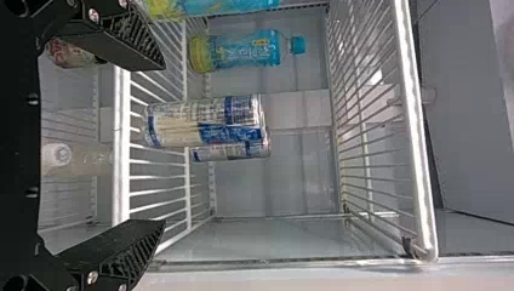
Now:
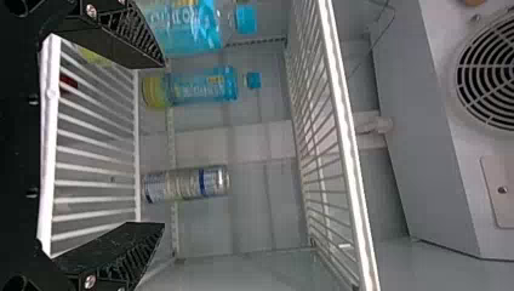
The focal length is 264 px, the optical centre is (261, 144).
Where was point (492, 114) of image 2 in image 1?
out of view
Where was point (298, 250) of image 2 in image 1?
[331, 215]
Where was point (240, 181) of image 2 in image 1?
[275, 147]
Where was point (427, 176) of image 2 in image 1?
[470, 148]
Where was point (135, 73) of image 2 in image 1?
[183, 34]
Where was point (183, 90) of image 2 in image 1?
[228, 53]
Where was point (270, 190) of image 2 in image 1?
[305, 158]
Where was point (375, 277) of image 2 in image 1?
[430, 228]
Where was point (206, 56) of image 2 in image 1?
[245, 21]
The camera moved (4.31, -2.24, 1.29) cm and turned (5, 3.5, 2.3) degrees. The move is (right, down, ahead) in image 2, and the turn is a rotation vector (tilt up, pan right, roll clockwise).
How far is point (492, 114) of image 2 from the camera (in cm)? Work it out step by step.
Same point in image 1: out of view, so can't triangulate
Depth ≈ 35.6 cm
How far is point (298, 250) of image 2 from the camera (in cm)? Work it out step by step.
Same point in image 1: (331, 215)
Lens distortion: small
Without the rotation = (331, 215) rotated by (-5, -3.5, -2.3) degrees = (319, 236)
Disparity in x = 319 − 298 = 21 px
Pixels from centre = 319 − 261 = 58 px
Depth = (focal length × move right − pixels from centre × move ahead) ÷ disparity = (264 × 4.31 − 58 × 1.29) ÷ 21 = (1137.84 − 74.82) ÷ 21 = 1063.02 ÷ 21 = 50.6 cm
